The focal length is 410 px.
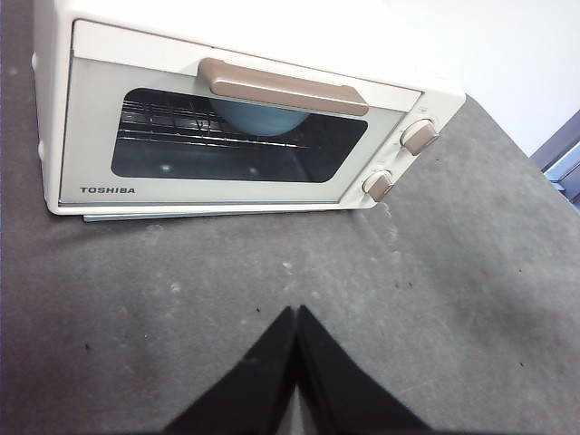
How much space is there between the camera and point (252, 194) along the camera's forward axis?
424 mm

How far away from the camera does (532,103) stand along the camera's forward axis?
53.44 inches

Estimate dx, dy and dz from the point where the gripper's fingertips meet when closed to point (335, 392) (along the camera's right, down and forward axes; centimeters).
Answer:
(0.6, 0.2, -4.9)

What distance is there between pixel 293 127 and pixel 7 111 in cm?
29.7

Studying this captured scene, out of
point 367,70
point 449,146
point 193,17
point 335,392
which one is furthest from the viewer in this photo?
point 449,146

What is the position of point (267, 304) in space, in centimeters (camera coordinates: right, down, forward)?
(-2.9, 8.6, 40.6)

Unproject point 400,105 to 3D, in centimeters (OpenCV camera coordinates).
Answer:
(9.7, -10.6, 38.9)

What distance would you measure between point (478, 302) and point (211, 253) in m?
0.369

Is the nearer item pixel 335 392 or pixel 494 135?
pixel 335 392

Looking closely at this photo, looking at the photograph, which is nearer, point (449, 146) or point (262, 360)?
point (262, 360)

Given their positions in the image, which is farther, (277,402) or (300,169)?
(300,169)

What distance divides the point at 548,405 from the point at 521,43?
3.296 feet

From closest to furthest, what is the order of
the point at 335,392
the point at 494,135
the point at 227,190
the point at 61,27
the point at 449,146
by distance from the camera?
the point at 335,392
the point at 61,27
the point at 227,190
the point at 449,146
the point at 494,135

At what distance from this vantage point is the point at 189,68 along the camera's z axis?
10.83 inches

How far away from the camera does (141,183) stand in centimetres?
35.2

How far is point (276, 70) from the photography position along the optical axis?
11.80 inches

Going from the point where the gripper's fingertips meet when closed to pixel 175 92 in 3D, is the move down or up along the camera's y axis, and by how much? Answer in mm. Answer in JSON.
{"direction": "up", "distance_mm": 118}

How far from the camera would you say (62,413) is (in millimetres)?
277

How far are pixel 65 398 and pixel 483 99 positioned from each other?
1.298 metres

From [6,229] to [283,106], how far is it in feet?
0.820

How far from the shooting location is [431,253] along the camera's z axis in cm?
58.4

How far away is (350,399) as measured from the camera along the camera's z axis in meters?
0.072

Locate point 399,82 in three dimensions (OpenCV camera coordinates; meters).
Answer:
(0.090, -0.120, 0.365)

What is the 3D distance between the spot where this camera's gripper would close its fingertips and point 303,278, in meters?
0.327

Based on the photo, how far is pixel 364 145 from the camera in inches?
16.80

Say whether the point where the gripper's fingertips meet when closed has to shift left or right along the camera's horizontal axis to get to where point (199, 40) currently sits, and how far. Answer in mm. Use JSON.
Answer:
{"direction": "left", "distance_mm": 63}

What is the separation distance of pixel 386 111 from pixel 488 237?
0.393 metres
